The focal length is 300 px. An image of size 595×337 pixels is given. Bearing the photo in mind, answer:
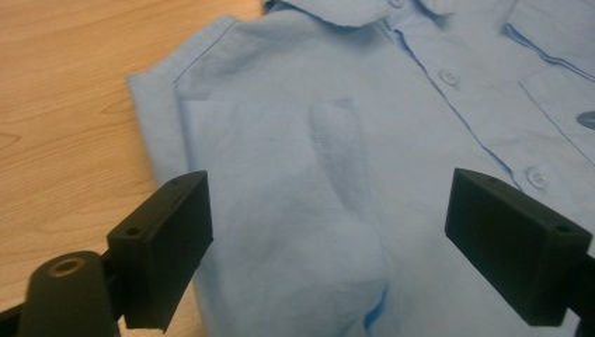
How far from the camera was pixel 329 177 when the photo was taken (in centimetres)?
15.5

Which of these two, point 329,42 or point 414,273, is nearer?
point 414,273

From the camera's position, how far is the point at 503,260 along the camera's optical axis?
0.076 metres

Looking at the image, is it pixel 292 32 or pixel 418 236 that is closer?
pixel 418 236

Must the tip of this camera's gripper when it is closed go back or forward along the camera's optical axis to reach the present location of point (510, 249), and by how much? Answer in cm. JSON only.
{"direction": "back", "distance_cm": 3.9}

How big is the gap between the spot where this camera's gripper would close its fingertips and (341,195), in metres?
0.042

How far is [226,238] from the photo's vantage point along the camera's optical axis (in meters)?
0.138

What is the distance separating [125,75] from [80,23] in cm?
4.8

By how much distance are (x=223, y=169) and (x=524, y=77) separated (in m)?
0.203

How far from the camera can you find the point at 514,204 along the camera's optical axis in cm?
7.3

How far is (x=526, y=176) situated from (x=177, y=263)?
186 mm

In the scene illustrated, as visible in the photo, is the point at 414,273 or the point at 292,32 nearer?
the point at 414,273

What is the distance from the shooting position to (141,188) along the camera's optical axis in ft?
0.466

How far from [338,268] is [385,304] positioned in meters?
0.025

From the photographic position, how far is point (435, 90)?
7.35 inches

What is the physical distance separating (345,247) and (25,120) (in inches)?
6.64

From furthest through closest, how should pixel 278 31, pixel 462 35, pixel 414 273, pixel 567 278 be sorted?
1. pixel 462 35
2. pixel 278 31
3. pixel 414 273
4. pixel 567 278

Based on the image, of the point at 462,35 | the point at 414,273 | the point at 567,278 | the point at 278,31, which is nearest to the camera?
the point at 567,278

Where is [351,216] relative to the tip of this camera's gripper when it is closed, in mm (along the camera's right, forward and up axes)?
(16, 36, -17)

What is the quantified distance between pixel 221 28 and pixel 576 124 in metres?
0.223

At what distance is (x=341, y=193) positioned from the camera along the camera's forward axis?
0.153 m

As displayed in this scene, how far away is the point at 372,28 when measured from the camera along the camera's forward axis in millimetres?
202

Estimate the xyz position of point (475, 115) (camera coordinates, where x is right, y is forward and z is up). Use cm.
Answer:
(10.8, 18.2, 3.1)

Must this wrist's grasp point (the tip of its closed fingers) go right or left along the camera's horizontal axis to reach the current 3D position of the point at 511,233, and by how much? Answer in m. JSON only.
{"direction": "right", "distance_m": 0.041}

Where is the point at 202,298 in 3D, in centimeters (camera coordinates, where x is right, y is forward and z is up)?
(-3.8, 12.4, -5.3)

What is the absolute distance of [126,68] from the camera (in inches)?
6.63

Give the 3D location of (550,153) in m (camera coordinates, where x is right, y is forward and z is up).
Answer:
(0.150, 0.177, 0.008)
